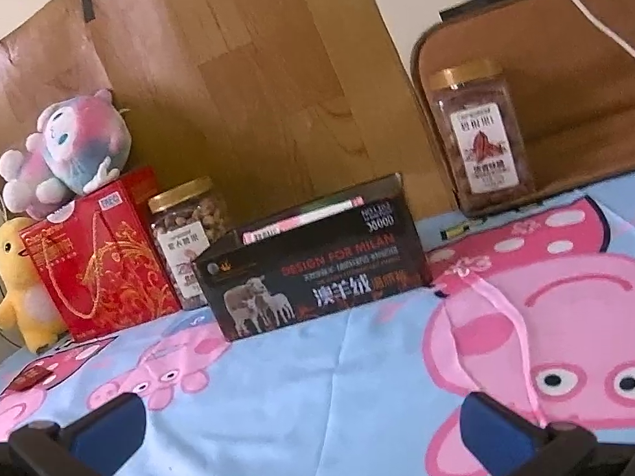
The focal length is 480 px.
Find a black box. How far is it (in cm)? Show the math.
Pixel: (314, 274)
Endpoints: (203, 294), (415, 228)
Apparent size = √((415 - 203)² + (294 - 228)²) = 222 px
Actual size ≈ 19.8 cm
Distance = focal length · actual size / apparent size = 480 · 19.8 / 222 = 42.8 cm
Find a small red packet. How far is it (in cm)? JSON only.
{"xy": [30, 379], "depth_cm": 57.4}
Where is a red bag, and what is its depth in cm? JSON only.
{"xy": [100, 261], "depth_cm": 62.3}
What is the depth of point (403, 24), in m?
0.57
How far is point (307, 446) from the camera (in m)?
0.27
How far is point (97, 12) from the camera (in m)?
0.62
